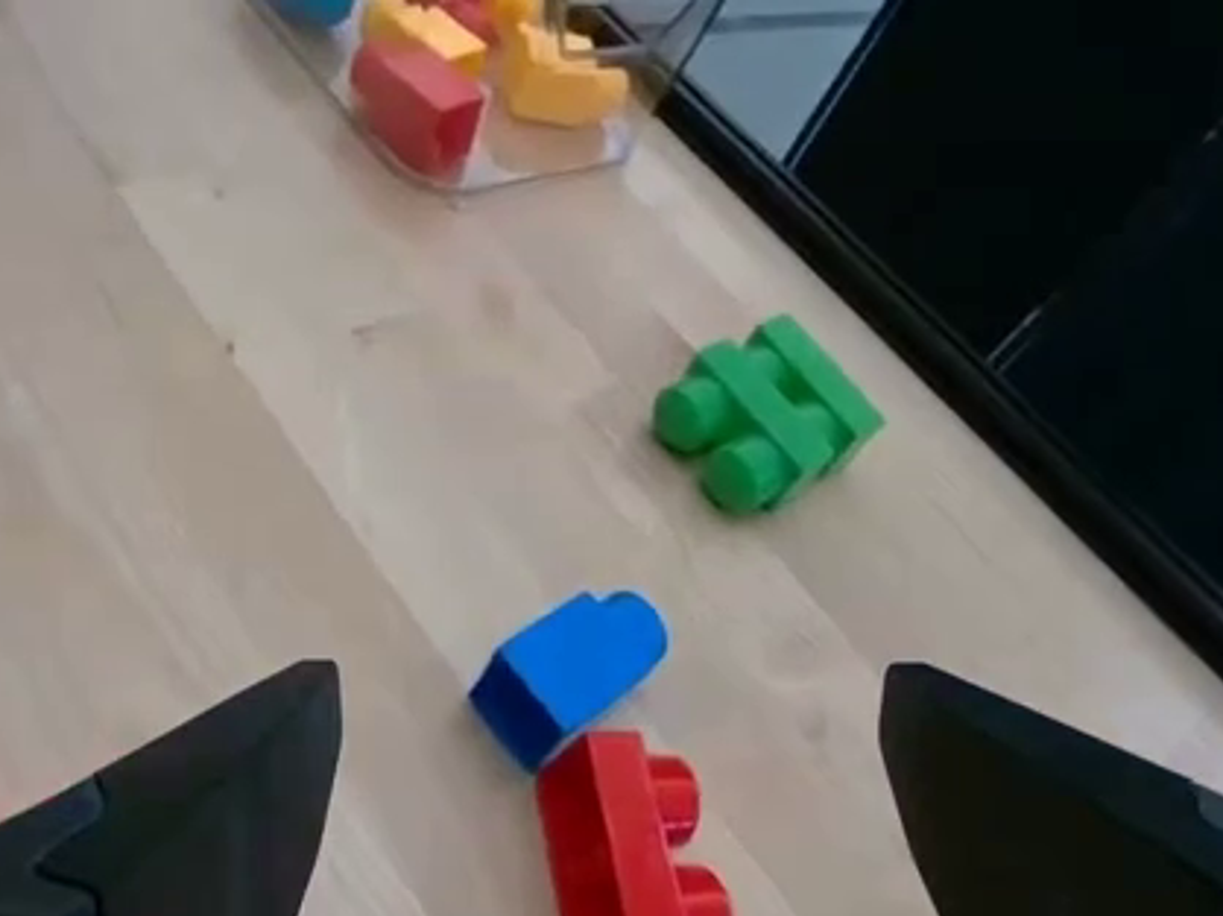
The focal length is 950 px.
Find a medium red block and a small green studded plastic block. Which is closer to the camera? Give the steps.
Medium red block: at (419, 100), depth ≈ 40.6 cm
Small green studded plastic block: at (765, 411), depth ≈ 36.4 cm
Comparison: 36.4 < 40.6
Answer: small green studded plastic block
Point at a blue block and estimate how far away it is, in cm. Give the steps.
Pixel: (577, 659)
Opposite edges: (491, 730), (646, 601)
Apparent size = √((646 - 491)² + (730 - 601)²) = 202 px
Actual size ≈ 6.2 cm
Depth = focal length × actual size / apparent size = 950 × 6.2 / 202 = 29.2 cm
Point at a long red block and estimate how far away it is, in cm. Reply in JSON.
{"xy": [642, 905], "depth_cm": 23.7}
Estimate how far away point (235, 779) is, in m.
0.076
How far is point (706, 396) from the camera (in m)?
0.365
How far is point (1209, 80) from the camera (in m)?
1.126
